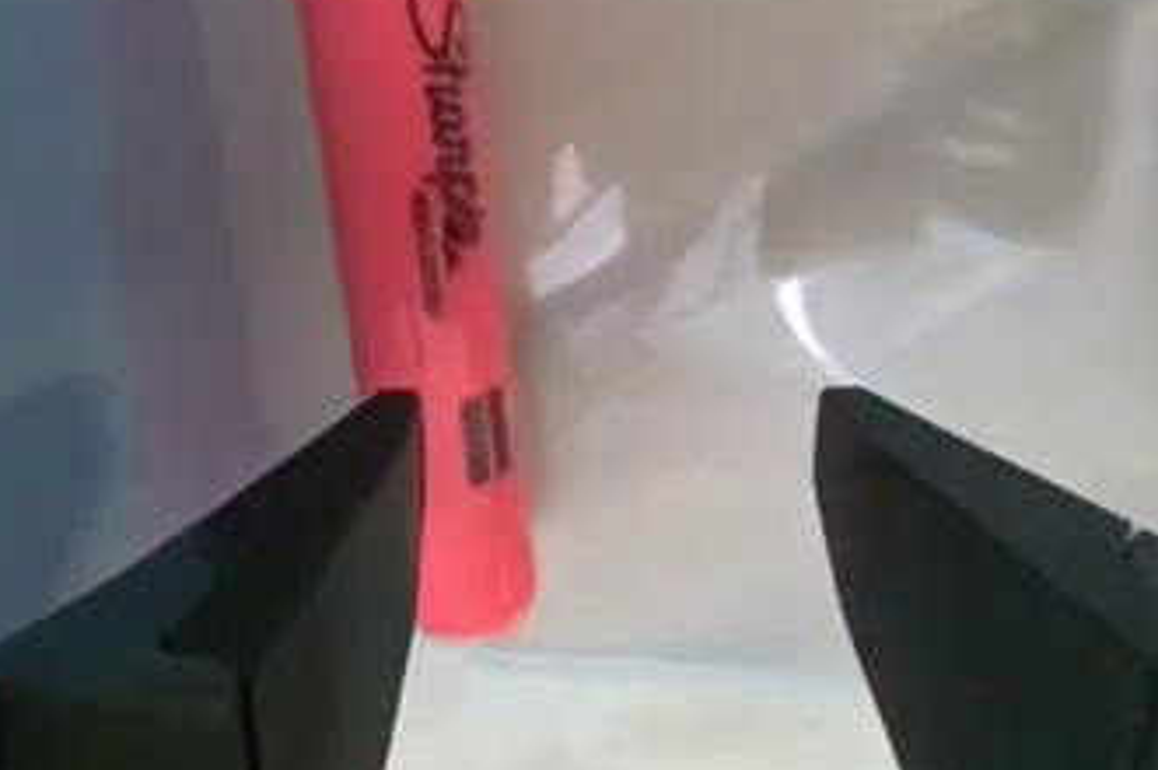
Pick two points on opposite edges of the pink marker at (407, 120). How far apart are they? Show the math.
Physical span ~ 1.6 cm
Edge pixels: (315, 131), (475, 112)
Span in pixels = sqrt((475 - 315)**2 + (131 - 112)**2) = 161 px
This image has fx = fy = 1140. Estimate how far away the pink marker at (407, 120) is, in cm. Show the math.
Distance = focal length * physical span / span in pixels = 1140 * 1.6 / 161 = 11.3 cm
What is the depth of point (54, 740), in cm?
3.9
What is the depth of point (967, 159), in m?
0.130
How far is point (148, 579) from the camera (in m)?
0.068
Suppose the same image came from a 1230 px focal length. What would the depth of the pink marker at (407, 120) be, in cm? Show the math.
Distance = focal length * physical span / span in pixels = 1230 * 1.6 / 161 = 12.2 cm
